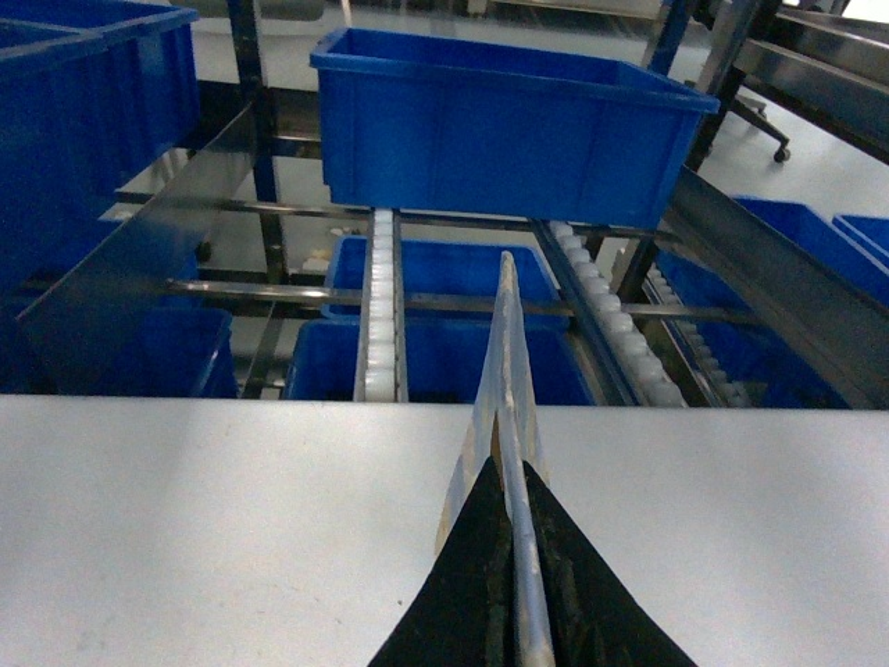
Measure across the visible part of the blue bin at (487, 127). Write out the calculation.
True span ≈ 43.8 cm
Edges: (321, 114), (689, 143)
Span in pixels = √((689 − 321)² + (143 − 114)²) = 369 px
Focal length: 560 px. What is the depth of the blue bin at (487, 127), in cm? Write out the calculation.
Depth = focal length × true span / span in pixels = 560 × 43.8 / 369 = 66.5 cm
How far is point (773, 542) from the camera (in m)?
0.30
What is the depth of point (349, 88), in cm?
59.8
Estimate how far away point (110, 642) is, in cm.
22.6
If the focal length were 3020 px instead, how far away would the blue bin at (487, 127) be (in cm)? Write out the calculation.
Depth = focal length × true span / span in pixels = 3020 × 43.8 / 369 = 358.5 cm
